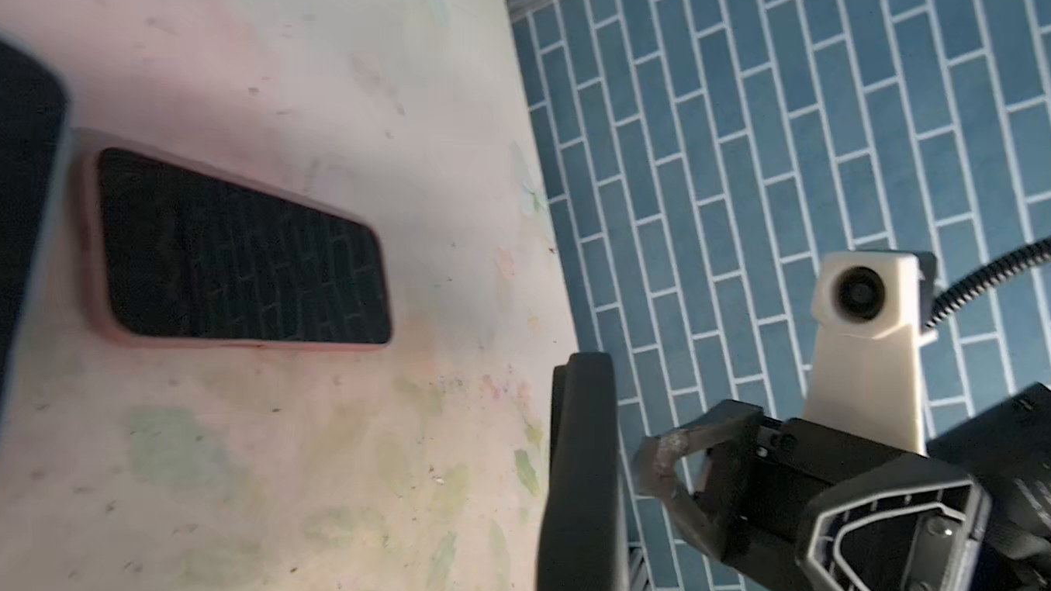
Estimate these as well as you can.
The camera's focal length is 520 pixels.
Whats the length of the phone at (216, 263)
0.141 m
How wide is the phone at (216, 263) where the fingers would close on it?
0.073 m
